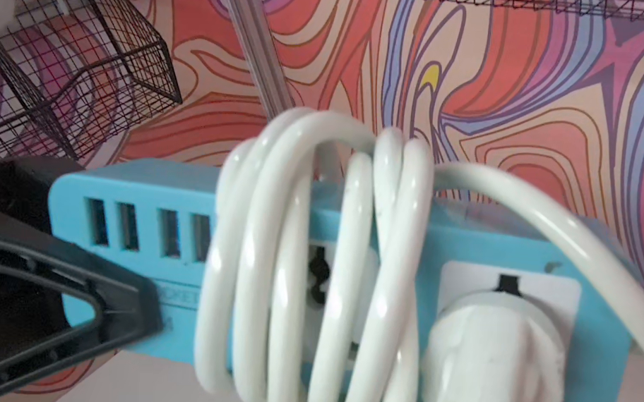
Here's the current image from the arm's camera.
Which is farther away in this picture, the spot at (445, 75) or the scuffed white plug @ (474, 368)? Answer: spot at (445, 75)
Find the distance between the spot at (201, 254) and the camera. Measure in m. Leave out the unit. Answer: 0.141
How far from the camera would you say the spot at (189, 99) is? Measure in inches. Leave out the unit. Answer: 29.5
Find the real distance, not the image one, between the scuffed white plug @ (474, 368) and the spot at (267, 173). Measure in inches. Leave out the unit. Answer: 2.4
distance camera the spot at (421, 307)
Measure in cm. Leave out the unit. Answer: 11.4
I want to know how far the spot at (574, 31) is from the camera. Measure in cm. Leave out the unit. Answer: 42.5
